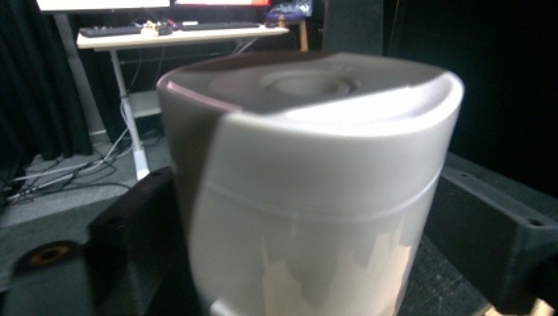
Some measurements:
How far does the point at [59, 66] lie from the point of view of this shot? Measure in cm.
152.4 centimetres.
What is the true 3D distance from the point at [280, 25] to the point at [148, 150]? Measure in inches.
43.7 inches.
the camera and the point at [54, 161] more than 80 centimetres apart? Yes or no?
Yes.
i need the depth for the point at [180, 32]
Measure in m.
1.385 metres.
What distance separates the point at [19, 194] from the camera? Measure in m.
1.521 metres.
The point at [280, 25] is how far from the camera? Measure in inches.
61.8 inches.
